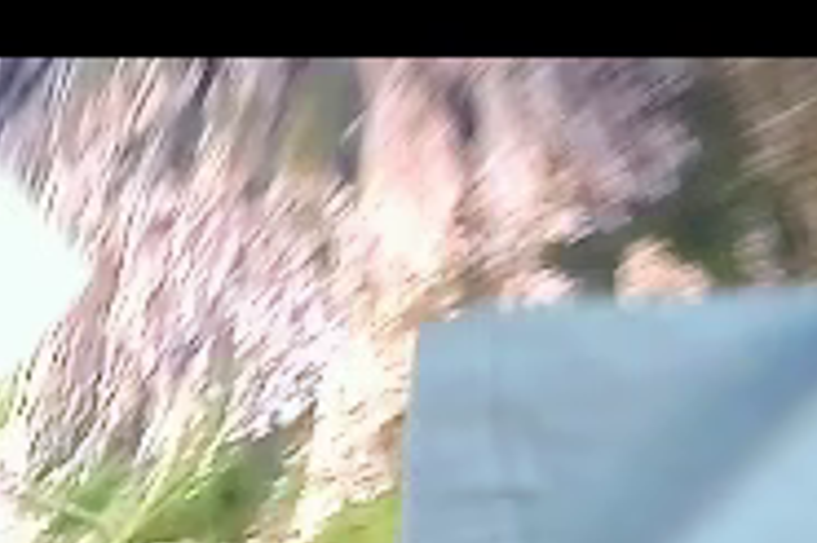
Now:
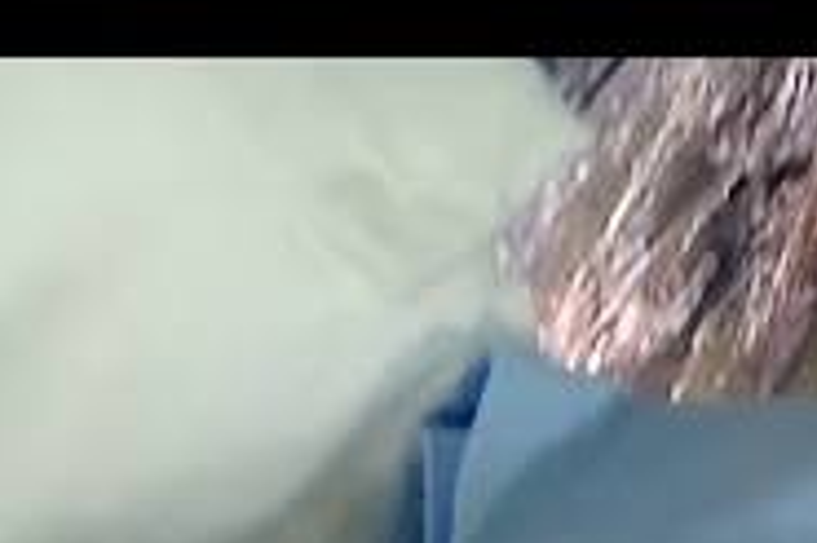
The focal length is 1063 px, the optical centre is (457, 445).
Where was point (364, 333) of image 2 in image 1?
out of view
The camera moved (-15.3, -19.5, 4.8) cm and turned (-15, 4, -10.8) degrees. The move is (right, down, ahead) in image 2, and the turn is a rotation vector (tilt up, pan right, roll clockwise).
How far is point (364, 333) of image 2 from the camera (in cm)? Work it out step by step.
In image 1: out of view, so can't triangulate
Estimated depth ≈ 23.9 cm
